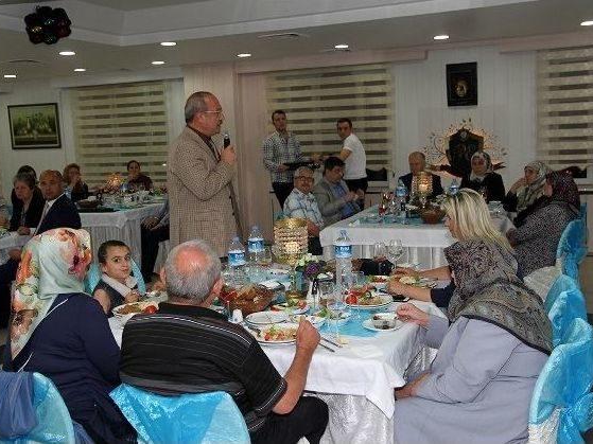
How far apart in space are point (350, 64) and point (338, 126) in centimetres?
83

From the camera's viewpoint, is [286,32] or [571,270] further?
[286,32]

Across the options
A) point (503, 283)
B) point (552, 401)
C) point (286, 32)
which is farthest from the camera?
point (286, 32)

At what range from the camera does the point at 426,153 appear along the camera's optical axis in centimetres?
821

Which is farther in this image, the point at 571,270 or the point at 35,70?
the point at 35,70

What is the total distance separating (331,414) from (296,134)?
6567mm

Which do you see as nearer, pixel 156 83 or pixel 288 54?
pixel 288 54

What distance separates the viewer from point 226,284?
3185 millimetres

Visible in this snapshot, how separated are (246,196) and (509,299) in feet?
23.6

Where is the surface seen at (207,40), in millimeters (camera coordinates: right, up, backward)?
(-902, 1837, -6737)

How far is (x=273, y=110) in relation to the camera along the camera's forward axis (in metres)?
8.99

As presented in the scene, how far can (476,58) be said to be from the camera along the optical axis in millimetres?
7785

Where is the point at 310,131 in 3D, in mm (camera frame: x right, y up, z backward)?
(183, 1192, -8772)

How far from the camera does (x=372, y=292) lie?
2.92 m

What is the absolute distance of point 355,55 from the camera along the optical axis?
8.13 meters

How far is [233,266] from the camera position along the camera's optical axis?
3372 mm

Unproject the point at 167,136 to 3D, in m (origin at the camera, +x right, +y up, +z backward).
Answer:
(-1.88, 1.25, -9.65)

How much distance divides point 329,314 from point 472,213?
69 cm

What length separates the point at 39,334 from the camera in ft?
7.23

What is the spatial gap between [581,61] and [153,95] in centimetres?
573

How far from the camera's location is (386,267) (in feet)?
11.4

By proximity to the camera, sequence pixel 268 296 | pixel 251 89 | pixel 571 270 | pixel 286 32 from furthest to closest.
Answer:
pixel 251 89 > pixel 286 32 > pixel 571 270 > pixel 268 296

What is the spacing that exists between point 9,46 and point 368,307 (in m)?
5.34
